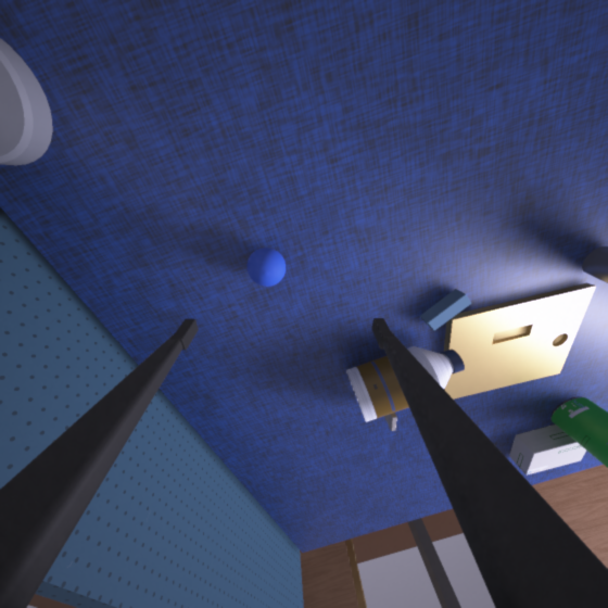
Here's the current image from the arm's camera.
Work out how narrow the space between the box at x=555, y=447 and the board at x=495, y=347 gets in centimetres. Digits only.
17.2
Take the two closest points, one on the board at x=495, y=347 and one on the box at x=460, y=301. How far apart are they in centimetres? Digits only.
1.2
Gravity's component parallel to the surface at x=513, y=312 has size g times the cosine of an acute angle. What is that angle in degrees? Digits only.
89
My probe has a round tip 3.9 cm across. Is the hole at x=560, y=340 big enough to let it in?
no
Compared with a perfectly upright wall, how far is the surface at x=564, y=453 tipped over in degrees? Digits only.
90
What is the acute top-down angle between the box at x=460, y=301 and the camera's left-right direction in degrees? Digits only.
43
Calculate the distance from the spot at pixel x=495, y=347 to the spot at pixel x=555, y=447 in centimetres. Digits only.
30.2
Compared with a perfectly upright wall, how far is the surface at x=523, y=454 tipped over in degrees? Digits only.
0
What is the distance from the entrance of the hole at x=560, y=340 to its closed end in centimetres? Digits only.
0.6
